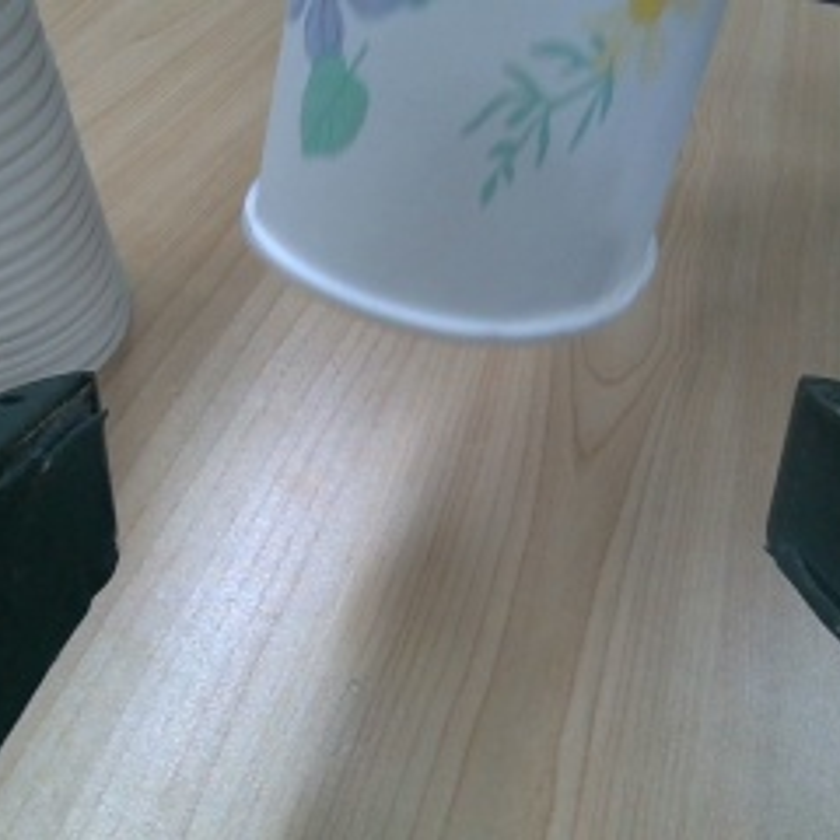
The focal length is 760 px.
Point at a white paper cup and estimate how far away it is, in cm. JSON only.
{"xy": [481, 120], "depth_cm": 9.4}
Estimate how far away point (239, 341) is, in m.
0.225
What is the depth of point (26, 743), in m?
0.155
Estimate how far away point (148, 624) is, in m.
0.171
